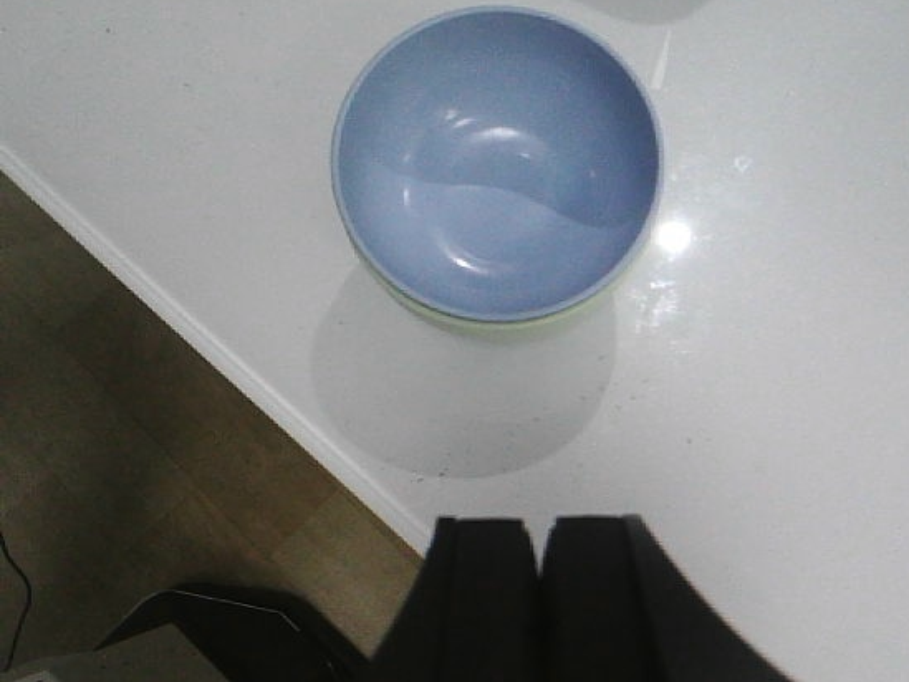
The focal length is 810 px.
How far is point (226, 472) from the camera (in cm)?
115.4
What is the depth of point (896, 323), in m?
0.39
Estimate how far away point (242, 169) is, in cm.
42.2
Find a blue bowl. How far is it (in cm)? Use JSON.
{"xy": [494, 149], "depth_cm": 39.3}
